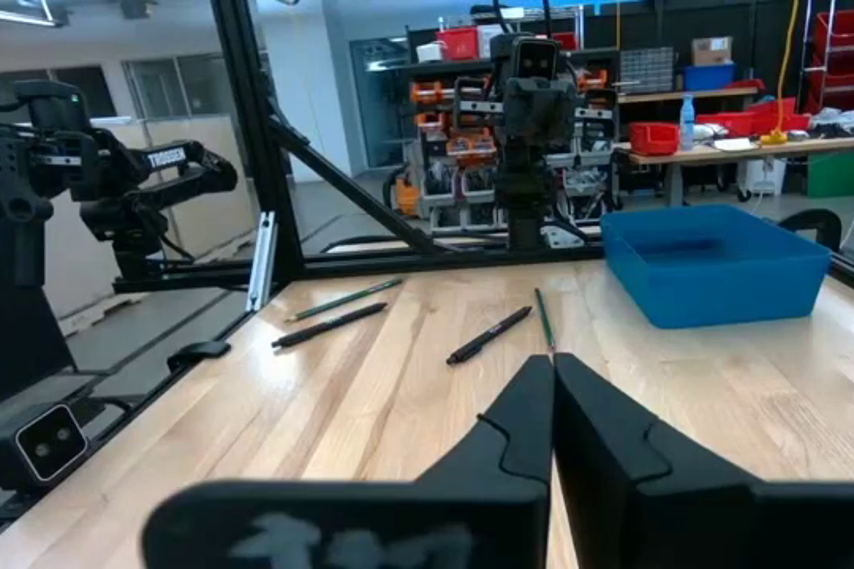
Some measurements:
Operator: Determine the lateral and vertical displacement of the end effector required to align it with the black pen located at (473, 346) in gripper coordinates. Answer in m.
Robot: The sideways and vertical offset from the gripper's axis to the black pen located at (473, 346) is 0.037 meters to the left and 0.178 meters down.
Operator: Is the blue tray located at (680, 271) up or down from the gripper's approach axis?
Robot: For pointing at the blue tray located at (680, 271), the required vertical shift in the tool frame is down.
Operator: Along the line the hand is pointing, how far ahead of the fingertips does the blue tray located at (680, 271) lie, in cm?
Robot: About 37.1 centimeters.
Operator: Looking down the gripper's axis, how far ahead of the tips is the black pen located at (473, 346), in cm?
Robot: The black pen located at (473, 346) is 35.8 centimeters ahead.
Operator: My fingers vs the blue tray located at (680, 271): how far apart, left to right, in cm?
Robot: 16.3 centimeters to the right.
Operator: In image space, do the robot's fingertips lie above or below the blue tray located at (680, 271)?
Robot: The robot's fingertips appear below the blue tray located at (680, 271) in the image.
